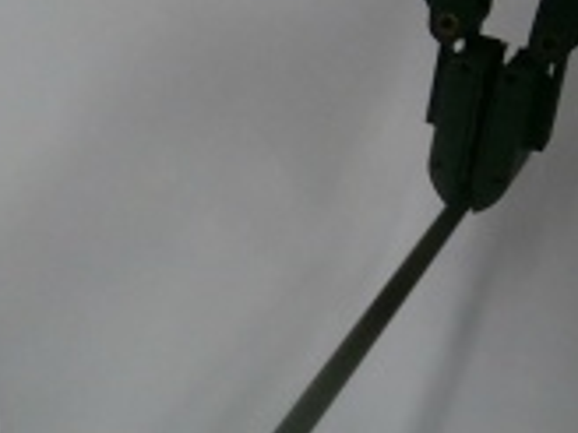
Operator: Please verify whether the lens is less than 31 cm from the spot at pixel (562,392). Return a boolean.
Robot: true
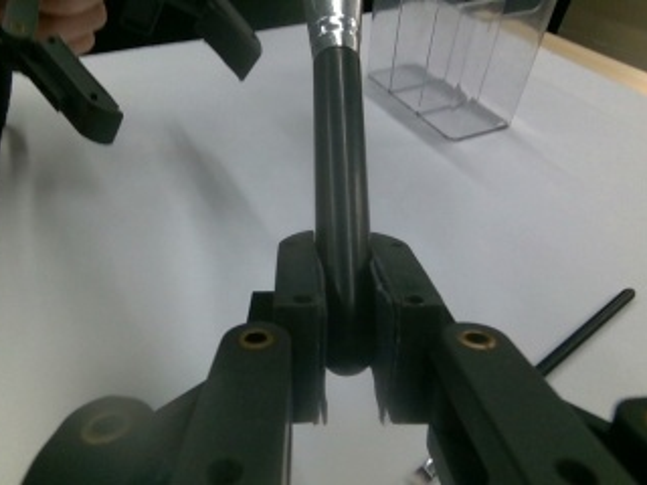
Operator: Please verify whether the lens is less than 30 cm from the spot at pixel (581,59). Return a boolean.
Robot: false
